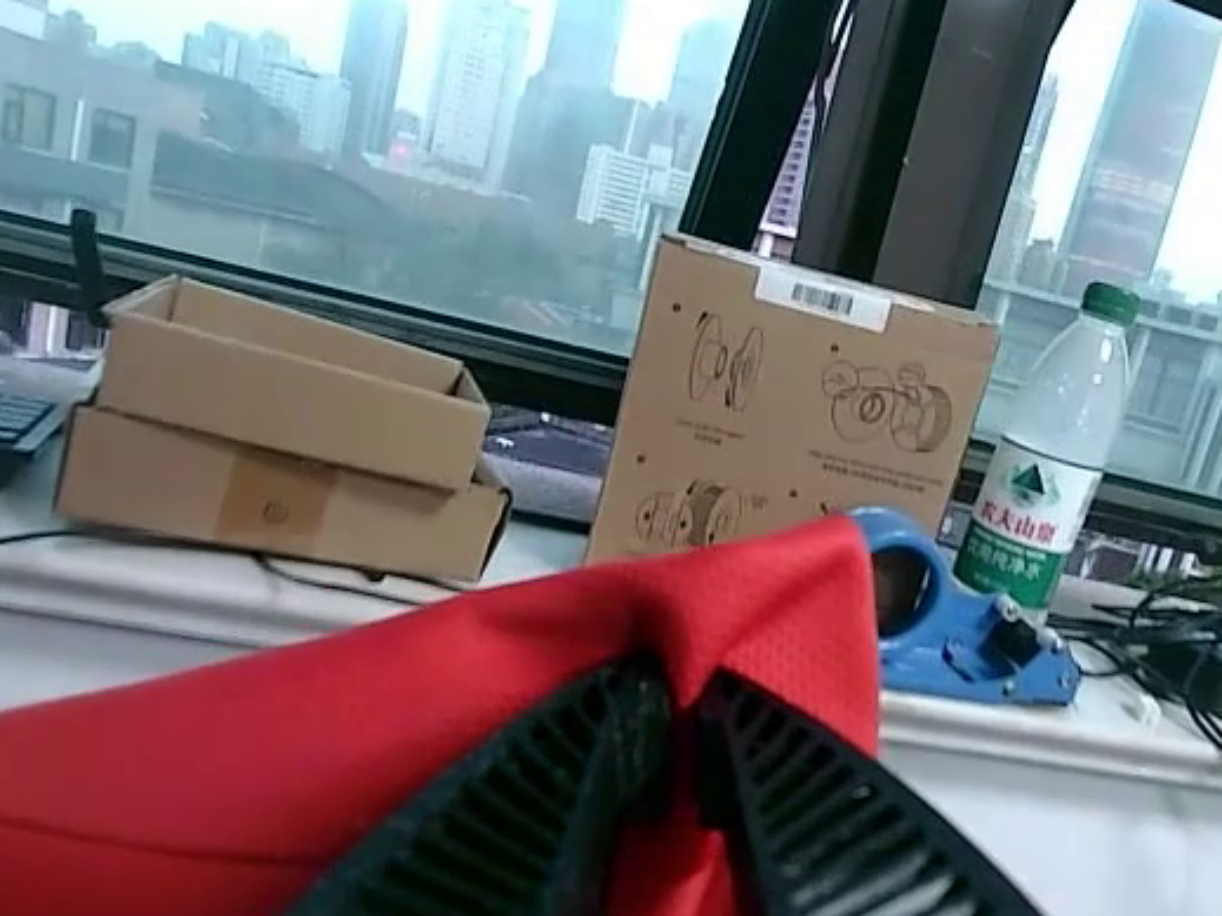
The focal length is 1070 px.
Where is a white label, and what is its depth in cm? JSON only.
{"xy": [792, 290], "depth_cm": 50.4}
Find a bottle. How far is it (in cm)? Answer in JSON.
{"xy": [1044, 474], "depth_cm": 57.1}
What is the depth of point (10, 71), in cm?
71.1
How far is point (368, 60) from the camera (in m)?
0.749
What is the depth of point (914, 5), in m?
0.589
